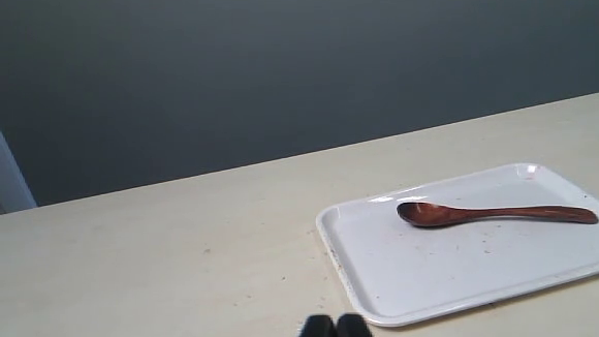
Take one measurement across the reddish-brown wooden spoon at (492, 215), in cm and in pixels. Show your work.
Actual size ≈ 18.4 cm
Edge pixels: (399, 215), (595, 215)
Size in pixels = 595 - 399 = 196 px
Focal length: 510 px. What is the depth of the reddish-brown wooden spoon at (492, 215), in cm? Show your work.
Distance from the camera = focal length · actual size / size in pixels = 510 · 18.4 / 196 = 47.9 cm
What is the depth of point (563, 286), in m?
0.41
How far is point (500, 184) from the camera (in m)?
0.57
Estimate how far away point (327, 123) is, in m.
0.94
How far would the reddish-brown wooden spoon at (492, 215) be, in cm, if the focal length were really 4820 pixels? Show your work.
Distance from the camera = focal length · actual size / size in pixels = 4820 · 18.4 / 196 = 452.5 cm
